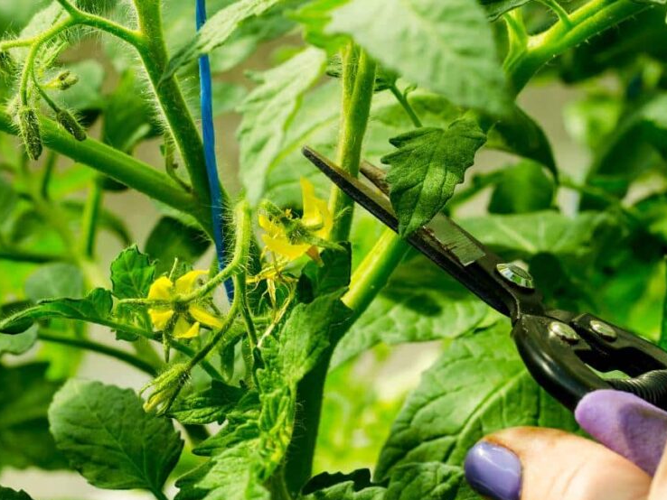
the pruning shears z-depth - 32.9 cm.
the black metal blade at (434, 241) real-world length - 6.8 cm.
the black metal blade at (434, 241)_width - 1.0 cm.
